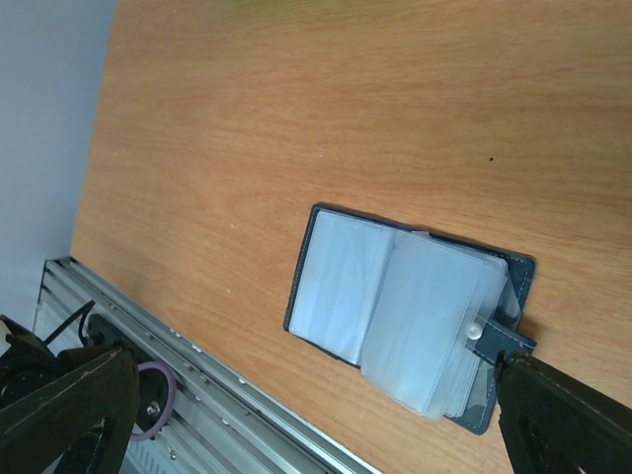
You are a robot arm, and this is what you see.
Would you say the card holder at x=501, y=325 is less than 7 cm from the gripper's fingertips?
No.

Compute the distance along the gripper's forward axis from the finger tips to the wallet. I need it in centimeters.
11.8 cm.

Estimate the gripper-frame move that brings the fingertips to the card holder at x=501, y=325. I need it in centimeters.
9.7 cm right / 5.9 cm down / 9.1 cm forward.

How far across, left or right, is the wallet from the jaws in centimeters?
5.9 cm right.

